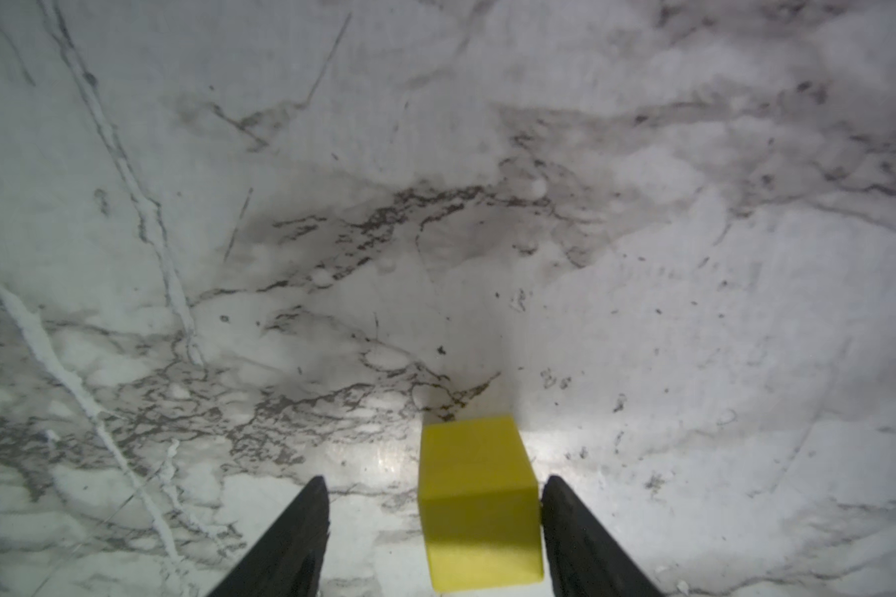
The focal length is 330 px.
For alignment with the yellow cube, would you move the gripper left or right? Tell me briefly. Relative to my fingers, the yellow cube is on my right.
